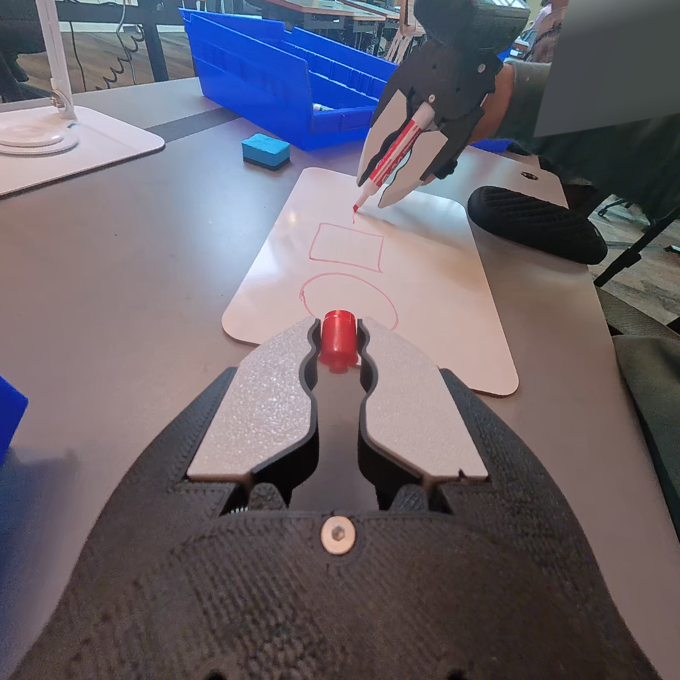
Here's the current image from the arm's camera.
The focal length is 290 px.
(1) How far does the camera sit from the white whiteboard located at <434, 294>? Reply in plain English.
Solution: 27.2 cm from the camera.
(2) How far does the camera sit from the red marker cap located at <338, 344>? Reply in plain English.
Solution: 12.6 cm from the camera.
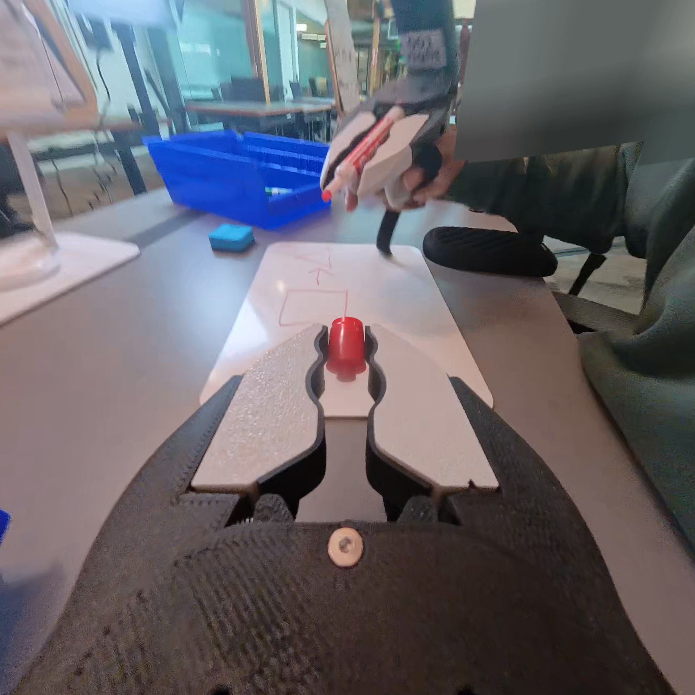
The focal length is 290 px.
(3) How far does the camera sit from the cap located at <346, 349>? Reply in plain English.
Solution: 12.7 cm from the camera.
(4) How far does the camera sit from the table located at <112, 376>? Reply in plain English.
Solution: 24.0 cm from the camera.
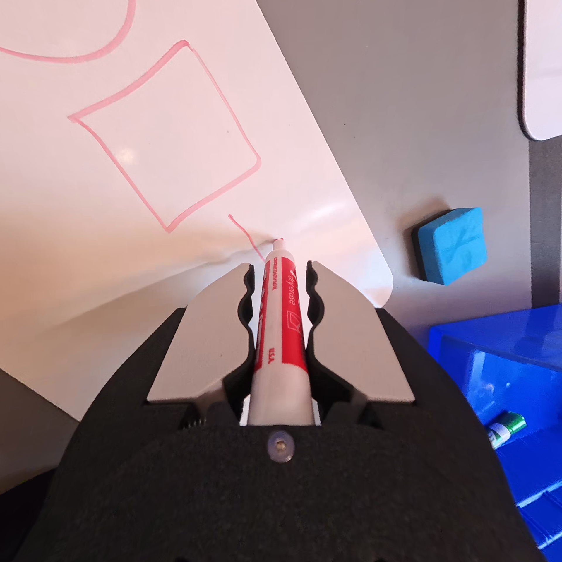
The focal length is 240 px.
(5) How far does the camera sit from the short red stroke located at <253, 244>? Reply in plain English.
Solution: 15.6 cm from the camera.
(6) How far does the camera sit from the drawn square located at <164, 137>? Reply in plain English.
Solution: 12.9 cm from the camera.
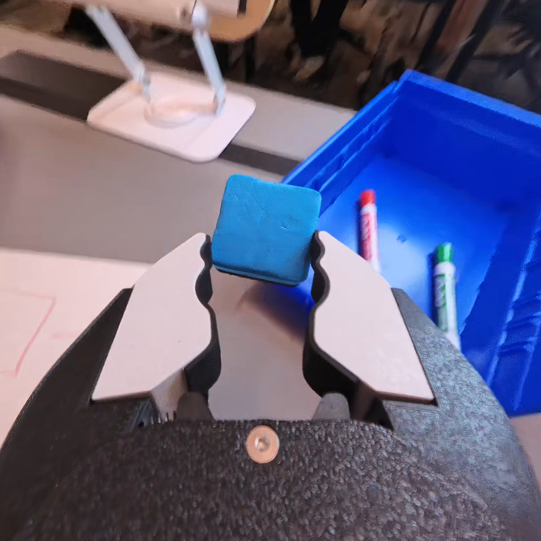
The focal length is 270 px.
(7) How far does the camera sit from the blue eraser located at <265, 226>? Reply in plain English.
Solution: 13.5 cm from the camera.
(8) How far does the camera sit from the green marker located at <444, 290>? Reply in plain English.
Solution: 27.5 cm from the camera.
